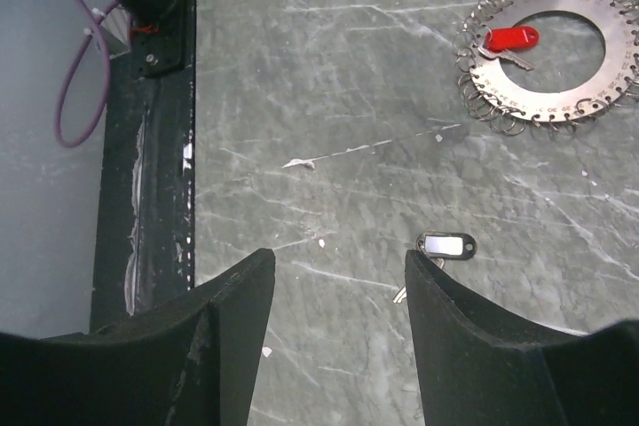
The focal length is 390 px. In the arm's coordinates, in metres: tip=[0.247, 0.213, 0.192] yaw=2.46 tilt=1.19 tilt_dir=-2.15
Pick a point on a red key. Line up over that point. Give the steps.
Red key: at (518, 37)
Spot straight below the gripper: (401, 298)
Gap right in the image ≈ 0.118 m
Gap up in the image ≈ 0.229 m
Image right, in the arm's axes = (cos(yaw), sin(yaw)) = (cos(2.46), sin(2.46)) = (-0.777, 0.630)
Image up, in the arm's axes = (-sin(yaw), cos(yaw)) = (-0.630, -0.777)
Move = gap right * image right + gap up * image up = 0.118 * (-0.777, 0.630) + 0.229 * (-0.630, -0.777) = (-0.236, -0.104) m
Goal = tip + move = (0.247, 0.213) + (-0.236, -0.104) = (0.011, 0.109) m
Length of the move = sqrt((-0.236)^2 + (-0.104)^2) = 0.258 m
Lined up already (within 0.02 m)? 0.258 >= 0.02, so no
